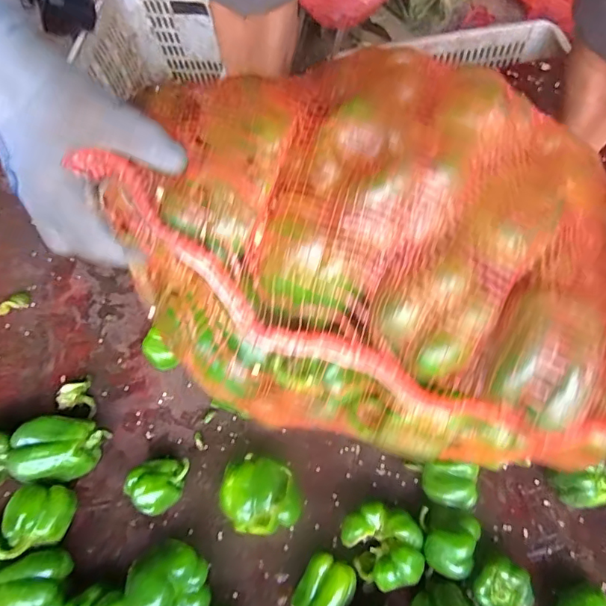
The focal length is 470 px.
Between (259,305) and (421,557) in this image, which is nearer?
(259,305)

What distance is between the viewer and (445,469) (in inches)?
21.43

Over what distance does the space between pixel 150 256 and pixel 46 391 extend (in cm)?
48.8

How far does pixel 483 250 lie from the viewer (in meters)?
0.284

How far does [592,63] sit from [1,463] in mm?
841

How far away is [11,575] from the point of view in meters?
0.558

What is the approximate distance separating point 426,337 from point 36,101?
25.8cm

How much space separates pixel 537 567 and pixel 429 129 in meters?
0.531

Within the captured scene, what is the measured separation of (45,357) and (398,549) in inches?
21.43

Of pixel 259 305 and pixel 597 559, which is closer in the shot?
pixel 259 305

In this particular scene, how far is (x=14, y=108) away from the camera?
285mm

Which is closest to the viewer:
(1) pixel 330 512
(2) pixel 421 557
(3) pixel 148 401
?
(2) pixel 421 557

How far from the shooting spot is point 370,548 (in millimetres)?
545

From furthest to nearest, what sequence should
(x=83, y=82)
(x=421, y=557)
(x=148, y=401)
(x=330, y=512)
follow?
(x=148, y=401), (x=330, y=512), (x=421, y=557), (x=83, y=82)

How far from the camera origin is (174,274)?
0.303 m

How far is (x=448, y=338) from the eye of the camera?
0.283 m

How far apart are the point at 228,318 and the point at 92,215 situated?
97mm

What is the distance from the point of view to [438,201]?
0.283 metres

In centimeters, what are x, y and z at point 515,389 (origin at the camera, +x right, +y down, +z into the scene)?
(13.0, 5.3, 27.4)

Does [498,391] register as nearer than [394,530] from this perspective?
Yes

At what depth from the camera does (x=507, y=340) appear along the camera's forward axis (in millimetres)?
276

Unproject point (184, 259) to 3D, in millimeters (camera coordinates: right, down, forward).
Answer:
(-68, -25, 293)

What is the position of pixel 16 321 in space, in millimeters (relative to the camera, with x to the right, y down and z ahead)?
(-414, 29, 748)
